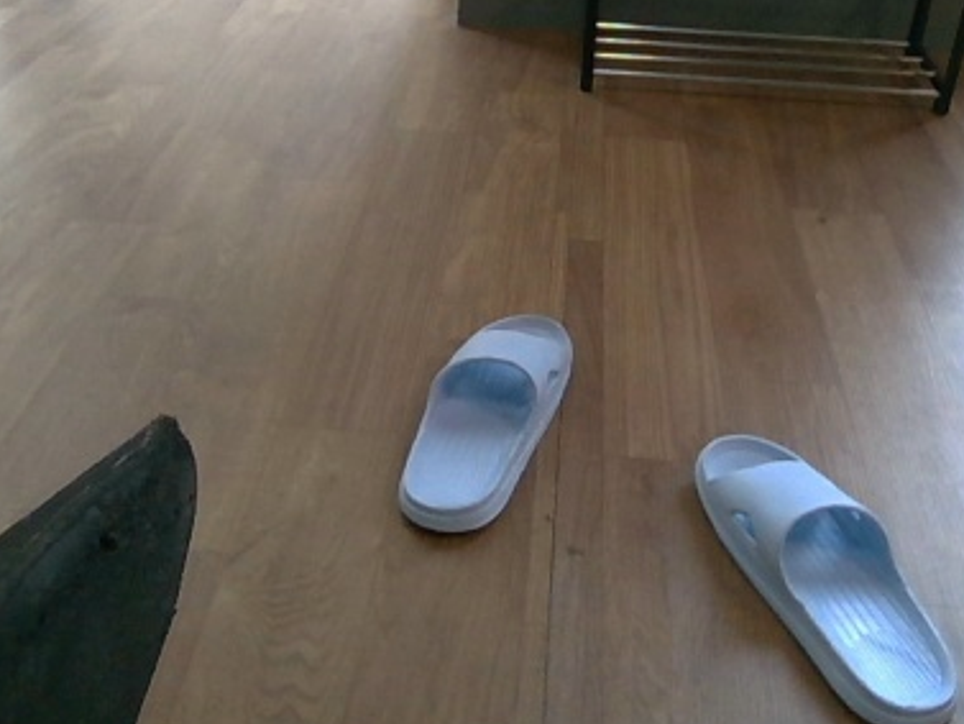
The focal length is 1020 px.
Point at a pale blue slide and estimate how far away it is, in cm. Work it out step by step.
Pixel: (801, 538)
Edges: (728, 439), (944, 721)
Apparent span = √((944 - 728)² + (721 - 439)²) = 355 px
Actual span ≈ 24.0 cm
Depth = focal length × actual span / apparent span = 1020 × 24.0 / 355 = 69.0 cm
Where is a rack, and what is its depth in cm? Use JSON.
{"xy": [620, 47], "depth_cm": 151.7}
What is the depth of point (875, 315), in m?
0.96
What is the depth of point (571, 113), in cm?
133.4
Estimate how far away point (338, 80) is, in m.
1.42
